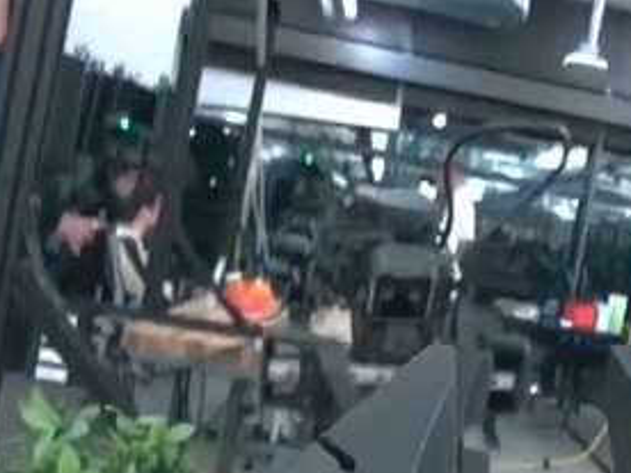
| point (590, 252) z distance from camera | 4.31 metres. |
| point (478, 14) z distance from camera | 4.35 metres. |
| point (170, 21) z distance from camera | 4.13 metres. |
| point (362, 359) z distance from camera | 0.52 metres. |
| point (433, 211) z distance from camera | 0.55 metres. |
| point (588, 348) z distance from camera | 3.86 metres. |
